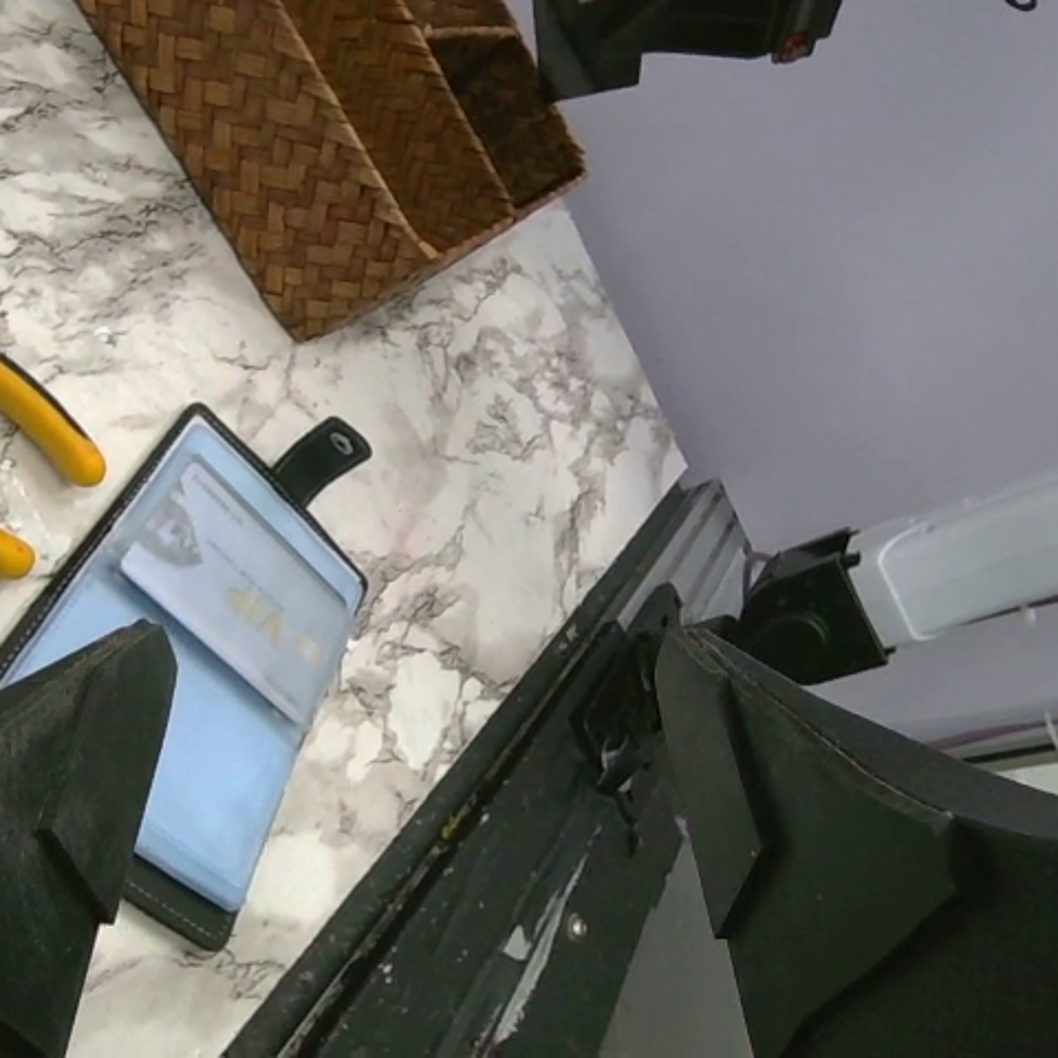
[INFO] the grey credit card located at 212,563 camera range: 12 inches
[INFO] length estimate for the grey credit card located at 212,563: 3 inches
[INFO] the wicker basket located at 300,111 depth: 13 inches
